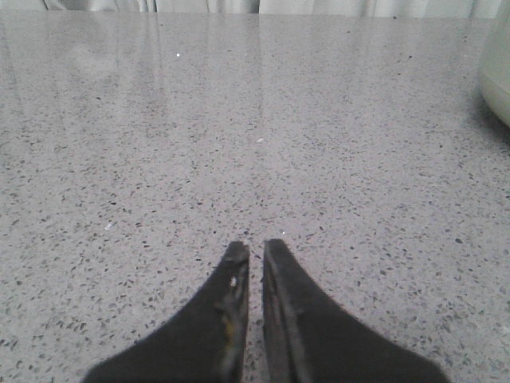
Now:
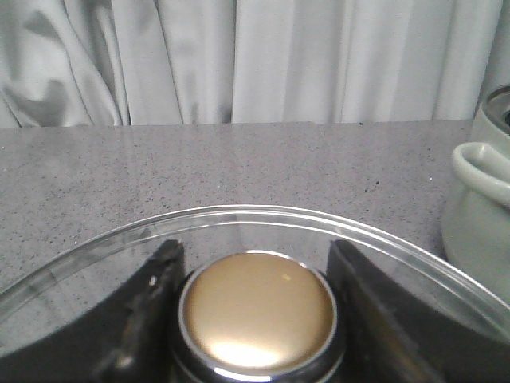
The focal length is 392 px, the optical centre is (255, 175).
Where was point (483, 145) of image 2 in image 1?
out of view
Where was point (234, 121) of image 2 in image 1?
[262, 12]
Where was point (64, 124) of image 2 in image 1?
[90, 8]
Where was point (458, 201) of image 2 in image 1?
[500, 21]
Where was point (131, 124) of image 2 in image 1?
[156, 11]
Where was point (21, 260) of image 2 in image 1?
[56, 93]
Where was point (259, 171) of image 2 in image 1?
[287, 46]
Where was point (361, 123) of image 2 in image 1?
[395, 17]
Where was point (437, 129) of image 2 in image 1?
[475, 24]
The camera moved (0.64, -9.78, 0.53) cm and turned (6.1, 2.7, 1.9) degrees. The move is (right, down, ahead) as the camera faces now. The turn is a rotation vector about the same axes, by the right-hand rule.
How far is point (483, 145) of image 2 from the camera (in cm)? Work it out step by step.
Match in image 1: out of view, so can't triangulate
Estimated depth ≈ 24.4 cm
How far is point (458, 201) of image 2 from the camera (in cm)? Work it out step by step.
Match in image 1: (500, 21)
Lens distortion: small
Corrected for the turn = (500, 21) rotated by (-6.1, -2.7, -1.9) degrees = (463, 64)
Shift in y = 64 - 201 = -137 px
Pixels from centre = 64 - 175 = -111 px
Depth = (focal length · move down - pixels from centre · move ahead) / shift = (392 · (-9.78) - (-111) · 0.53) / (-137) = (-3833.76 - (-58.83)) / (-137) = -3774.93 / (-137) = 27.6 cm
